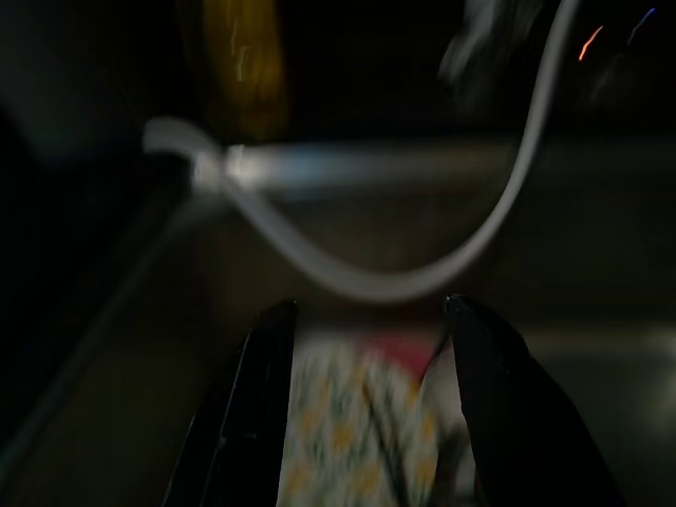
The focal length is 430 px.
### Tell me the distance between the camera and the spot at (503, 182).
A. 0.538 m B. 0.330 m C. 0.203 m D. 0.124 m
B. 0.330 m

### Can you tell how far the spot at (193, 187) is from the camera?
A. 0.469 m B. 0.332 m
B. 0.332 m

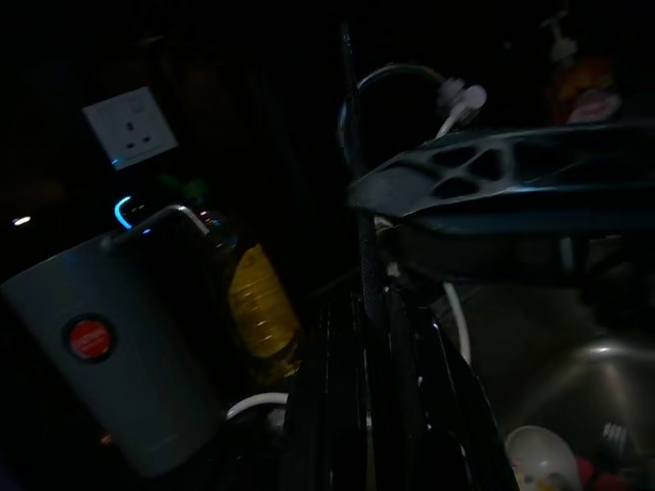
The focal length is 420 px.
### Tell me the distance between the camera and the spot at (575, 183).
A. 0.309 m B. 0.155 m C. 0.039 m D. 0.078 m
D. 0.078 m

### Can you tell how far the spot at (344, 387) is from the camera?
A. 0.069 m B. 0.096 m
A. 0.069 m

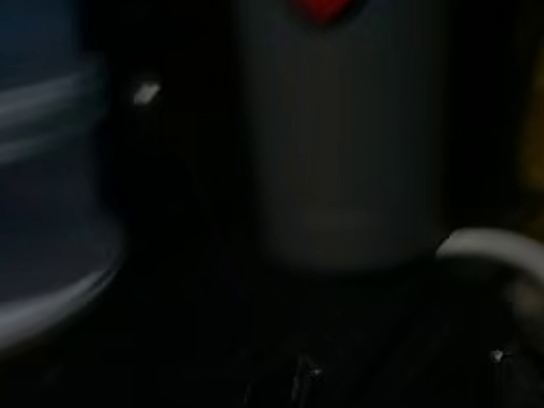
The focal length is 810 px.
### Tell me the distance between the camera and the spot at (468, 261).
A. 0.663 m B. 0.463 m C. 0.323 m
B. 0.463 m

### Can you tell how far the spot at (40, 379) is from the camera?
A. 0.665 m B. 0.360 m
B. 0.360 m

